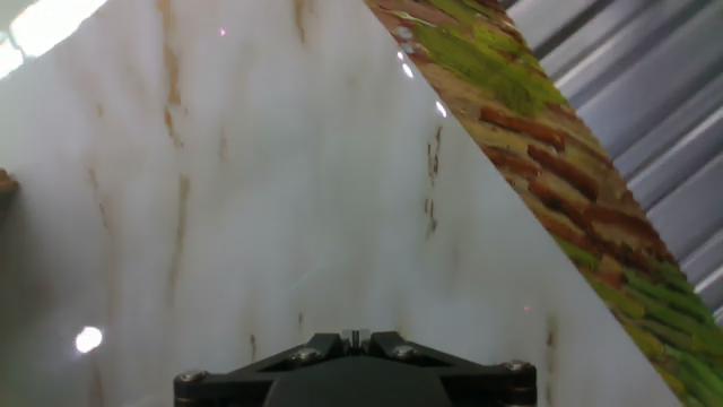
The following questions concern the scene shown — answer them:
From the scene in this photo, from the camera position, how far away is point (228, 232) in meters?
0.340

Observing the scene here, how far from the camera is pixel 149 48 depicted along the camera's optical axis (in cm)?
34.6

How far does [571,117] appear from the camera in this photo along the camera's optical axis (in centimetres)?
33.6

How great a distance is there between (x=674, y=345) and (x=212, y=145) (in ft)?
1.075

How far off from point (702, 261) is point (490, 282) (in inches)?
5.37

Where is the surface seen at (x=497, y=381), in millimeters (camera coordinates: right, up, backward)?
(29, -40, -113)

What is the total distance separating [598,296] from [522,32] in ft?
0.591

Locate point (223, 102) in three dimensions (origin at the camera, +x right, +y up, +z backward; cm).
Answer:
(-9.5, 6.5, -34.3)

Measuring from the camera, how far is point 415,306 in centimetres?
33.4

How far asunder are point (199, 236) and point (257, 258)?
1.62 inches

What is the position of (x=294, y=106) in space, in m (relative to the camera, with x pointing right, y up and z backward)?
(-0.047, 0.062, -0.341)

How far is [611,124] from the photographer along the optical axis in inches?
13.26

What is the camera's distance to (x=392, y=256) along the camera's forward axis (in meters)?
0.335

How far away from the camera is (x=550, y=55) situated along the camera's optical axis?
0.340m

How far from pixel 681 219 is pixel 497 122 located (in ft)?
0.439

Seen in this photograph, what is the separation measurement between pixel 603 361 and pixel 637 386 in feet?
0.087

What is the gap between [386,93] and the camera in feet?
1.115

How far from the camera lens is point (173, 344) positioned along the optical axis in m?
0.339
